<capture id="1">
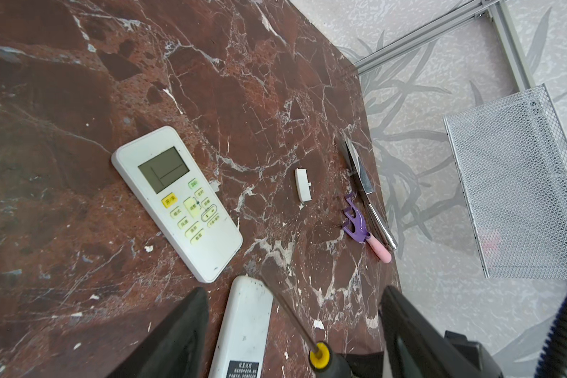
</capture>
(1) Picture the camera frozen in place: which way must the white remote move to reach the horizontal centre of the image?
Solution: right
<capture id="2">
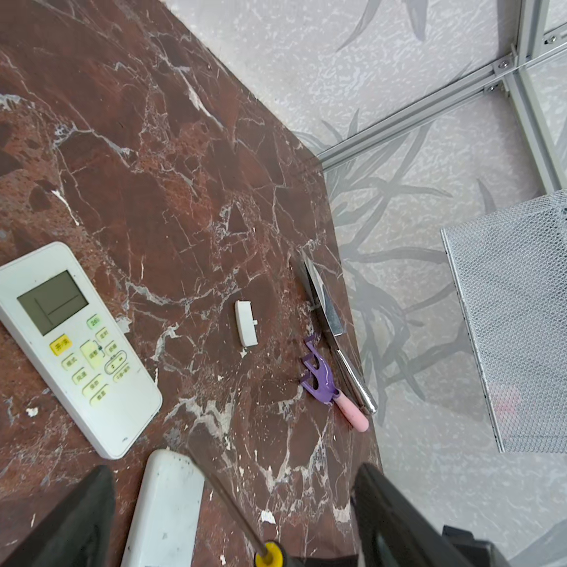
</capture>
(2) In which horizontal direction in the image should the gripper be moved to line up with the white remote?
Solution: left
